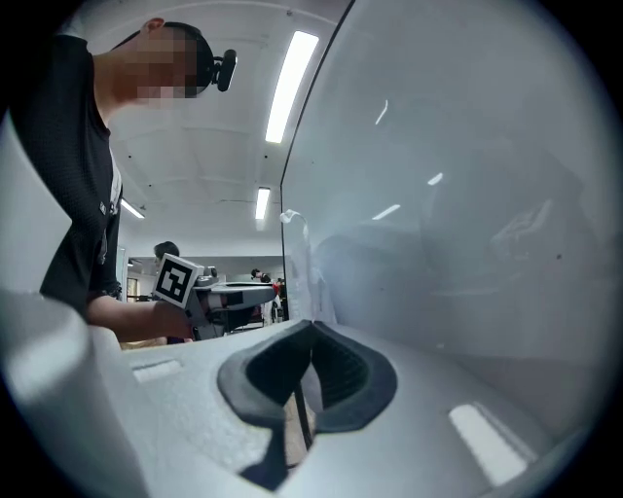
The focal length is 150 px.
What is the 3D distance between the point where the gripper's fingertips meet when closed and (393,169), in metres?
0.142

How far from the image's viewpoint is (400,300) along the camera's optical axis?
10.3 cm

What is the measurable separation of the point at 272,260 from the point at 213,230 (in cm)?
220.7

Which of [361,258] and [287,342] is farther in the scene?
[361,258]

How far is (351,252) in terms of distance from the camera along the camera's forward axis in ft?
0.556

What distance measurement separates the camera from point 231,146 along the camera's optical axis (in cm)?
228.7

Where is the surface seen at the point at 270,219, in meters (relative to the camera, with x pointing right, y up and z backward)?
(-1.416, 0.968, -4.786)

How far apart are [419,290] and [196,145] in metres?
3.623

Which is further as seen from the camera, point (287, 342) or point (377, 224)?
point (377, 224)

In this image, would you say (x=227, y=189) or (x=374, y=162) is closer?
(x=374, y=162)

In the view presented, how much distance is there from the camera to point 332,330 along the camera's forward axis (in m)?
0.094

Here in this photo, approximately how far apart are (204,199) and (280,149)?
2694mm

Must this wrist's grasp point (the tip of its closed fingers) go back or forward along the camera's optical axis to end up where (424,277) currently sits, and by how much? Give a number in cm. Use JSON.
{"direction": "back", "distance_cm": 2.1}

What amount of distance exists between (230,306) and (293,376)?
178 millimetres

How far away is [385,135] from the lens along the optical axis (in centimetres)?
10.8

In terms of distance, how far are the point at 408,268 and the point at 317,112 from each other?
14.17 inches

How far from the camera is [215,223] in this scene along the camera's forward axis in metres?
4.153

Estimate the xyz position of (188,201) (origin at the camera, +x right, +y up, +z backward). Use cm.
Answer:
(-361.7, 135.3, -343.5)

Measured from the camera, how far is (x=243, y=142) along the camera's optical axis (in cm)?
226.8

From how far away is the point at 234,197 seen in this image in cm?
372.5

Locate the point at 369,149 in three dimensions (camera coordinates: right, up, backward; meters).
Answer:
(0.060, 0.104, -0.131)

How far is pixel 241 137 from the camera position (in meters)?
2.161

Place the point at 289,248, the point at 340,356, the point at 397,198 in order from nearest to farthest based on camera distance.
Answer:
the point at 340,356 → the point at 397,198 → the point at 289,248

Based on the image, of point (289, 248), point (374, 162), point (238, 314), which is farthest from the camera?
point (289, 248)

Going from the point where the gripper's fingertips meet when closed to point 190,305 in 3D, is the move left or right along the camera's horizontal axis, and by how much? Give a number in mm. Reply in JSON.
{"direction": "left", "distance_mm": 175}

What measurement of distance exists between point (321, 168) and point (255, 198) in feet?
13.763

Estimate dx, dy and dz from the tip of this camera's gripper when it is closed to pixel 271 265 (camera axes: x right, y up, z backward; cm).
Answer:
(-150.5, -57.5, -515.8)
